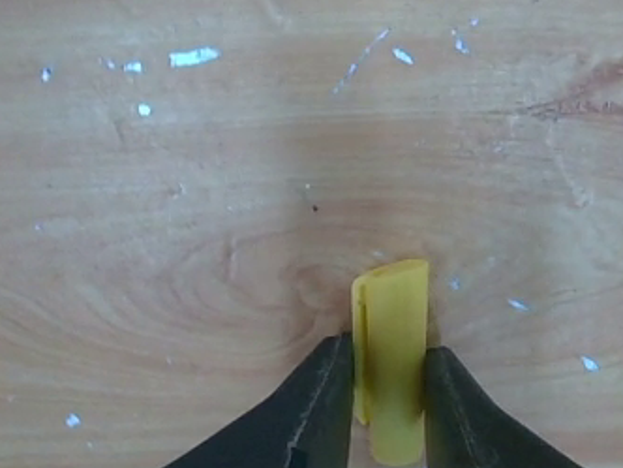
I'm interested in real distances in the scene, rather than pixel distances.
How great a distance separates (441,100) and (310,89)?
0.03 meters

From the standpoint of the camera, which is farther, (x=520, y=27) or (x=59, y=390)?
(x=59, y=390)

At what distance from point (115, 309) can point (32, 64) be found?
0.158ft

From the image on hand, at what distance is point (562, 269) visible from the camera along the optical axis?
0.14 meters

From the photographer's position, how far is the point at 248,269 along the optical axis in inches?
5.78

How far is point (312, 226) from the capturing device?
0.14m

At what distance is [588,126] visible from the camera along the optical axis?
137mm

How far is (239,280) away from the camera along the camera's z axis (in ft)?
0.48

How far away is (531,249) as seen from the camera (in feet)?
0.47

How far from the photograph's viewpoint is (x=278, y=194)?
0.468 ft

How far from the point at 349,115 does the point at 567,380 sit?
2.84 inches

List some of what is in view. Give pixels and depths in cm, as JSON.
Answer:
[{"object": "yellow-orange pen cap", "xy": [391, 343], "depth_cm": 14.5}]

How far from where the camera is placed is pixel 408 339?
145 mm

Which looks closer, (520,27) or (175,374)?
(520,27)

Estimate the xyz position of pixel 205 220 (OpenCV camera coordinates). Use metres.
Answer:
(-0.020, -0.002, 0.145)

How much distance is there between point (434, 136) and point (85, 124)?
0.07 meters

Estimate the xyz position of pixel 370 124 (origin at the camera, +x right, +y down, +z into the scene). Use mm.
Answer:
(11, -20, 139)
